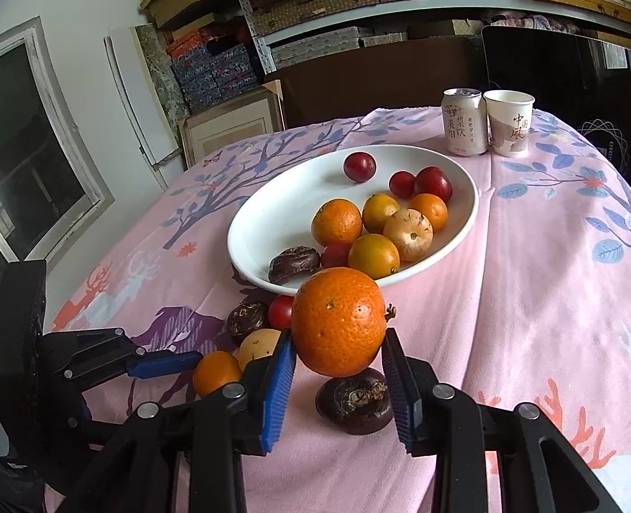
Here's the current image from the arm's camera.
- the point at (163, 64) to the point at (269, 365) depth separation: 115.3 cm
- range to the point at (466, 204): 24.0 cm
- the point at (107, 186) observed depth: 115.2 cm
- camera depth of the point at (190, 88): 137.7 cm
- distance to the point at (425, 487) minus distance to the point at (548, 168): -15.6 cm
